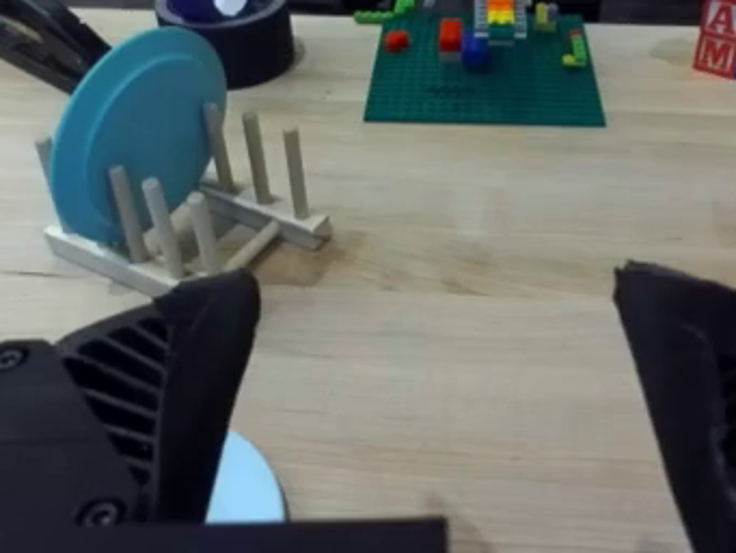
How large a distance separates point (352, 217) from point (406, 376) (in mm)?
119

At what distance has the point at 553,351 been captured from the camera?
370mm

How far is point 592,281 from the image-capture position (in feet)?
1.314

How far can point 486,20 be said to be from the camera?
48.1cm

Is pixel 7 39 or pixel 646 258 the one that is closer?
pixel 646 258

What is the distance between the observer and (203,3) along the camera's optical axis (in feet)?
1.701

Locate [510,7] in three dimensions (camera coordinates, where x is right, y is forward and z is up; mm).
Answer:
(89, 479, 169)

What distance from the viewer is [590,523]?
1.009 feet

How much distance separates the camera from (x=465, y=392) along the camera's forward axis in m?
0.356

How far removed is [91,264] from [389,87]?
23.6 cm

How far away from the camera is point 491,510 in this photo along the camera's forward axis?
315mm

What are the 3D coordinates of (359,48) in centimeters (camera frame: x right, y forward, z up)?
(-0.6, 59.7, 17.5)

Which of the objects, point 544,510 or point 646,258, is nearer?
point 544,510

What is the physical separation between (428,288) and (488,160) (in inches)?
4.66

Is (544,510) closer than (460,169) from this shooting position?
Yes

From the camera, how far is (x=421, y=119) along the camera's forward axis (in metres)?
0.517

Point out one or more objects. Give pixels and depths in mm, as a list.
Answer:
- blue plate (247, 484): 322 mm
- teal plate (132, 117): 372 mm
- rack (199, 232): 403 mm

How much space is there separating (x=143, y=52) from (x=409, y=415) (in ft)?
0.666
